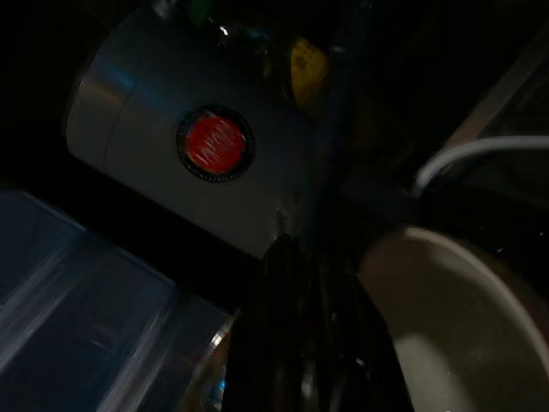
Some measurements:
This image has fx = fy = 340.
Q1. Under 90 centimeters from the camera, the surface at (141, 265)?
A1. yes

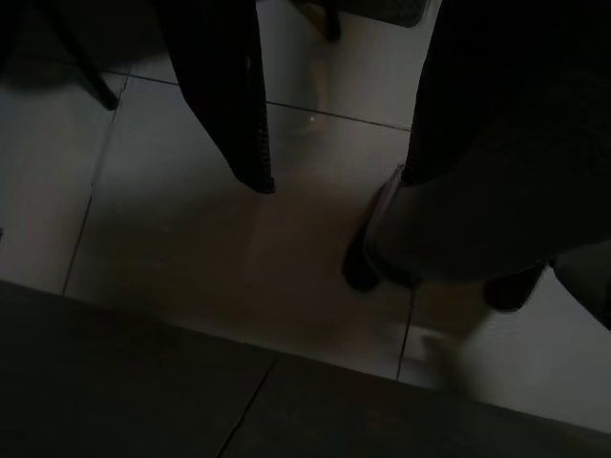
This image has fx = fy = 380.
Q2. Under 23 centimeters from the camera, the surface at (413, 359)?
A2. no

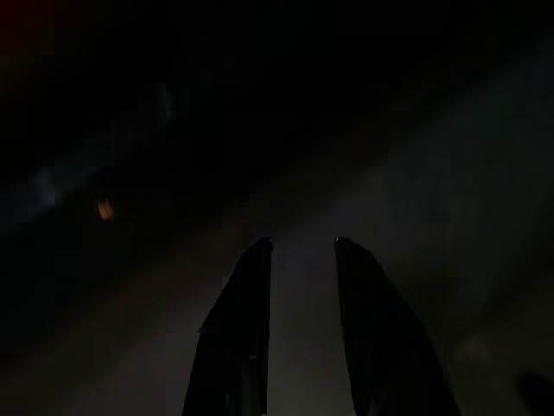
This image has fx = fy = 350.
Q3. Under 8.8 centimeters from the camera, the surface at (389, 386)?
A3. yes

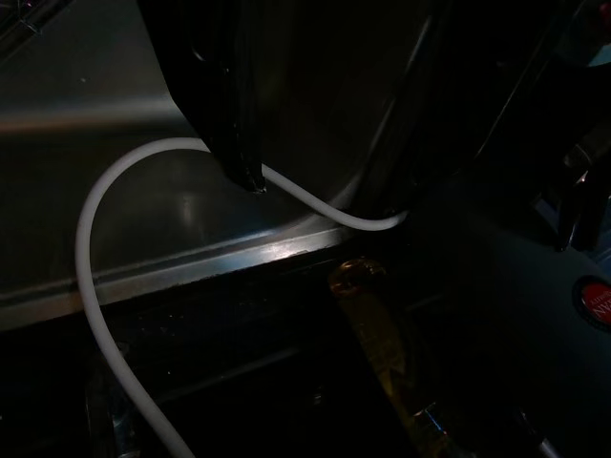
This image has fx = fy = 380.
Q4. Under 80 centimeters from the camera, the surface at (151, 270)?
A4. yes

